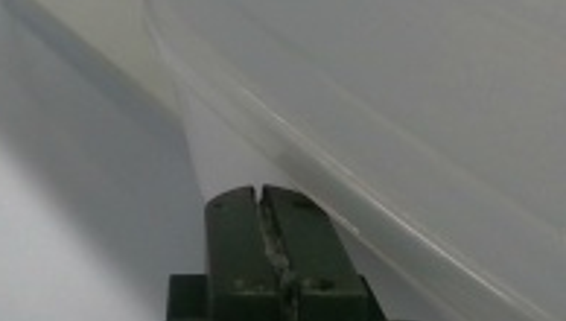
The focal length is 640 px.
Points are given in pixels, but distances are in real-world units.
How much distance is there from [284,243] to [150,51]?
0.129m

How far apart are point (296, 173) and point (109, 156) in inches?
3.58

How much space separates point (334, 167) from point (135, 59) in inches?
4.15

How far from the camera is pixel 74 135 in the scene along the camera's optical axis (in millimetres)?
203

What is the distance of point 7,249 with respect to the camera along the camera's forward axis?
0.576 ft

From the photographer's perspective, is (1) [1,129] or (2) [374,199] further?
(1) [1,129]

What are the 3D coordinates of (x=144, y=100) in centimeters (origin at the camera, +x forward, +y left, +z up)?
(19.5, 4.3, 1.8)

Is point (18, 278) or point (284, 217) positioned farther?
point (18, 278)

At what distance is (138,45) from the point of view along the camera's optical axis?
0.670 feet

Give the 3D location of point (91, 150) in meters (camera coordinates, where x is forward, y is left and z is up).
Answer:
(0.198, 0.061, 0.003)

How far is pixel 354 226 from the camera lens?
116 mm

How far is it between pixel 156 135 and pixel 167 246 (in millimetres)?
43

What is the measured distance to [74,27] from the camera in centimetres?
21.2

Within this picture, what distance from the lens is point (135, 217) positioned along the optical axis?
7.14 inches

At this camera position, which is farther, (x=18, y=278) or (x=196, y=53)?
(x=18, y=278)

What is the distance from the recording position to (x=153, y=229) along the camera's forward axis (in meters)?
0.179

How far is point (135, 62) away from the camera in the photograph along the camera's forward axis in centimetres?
19.9
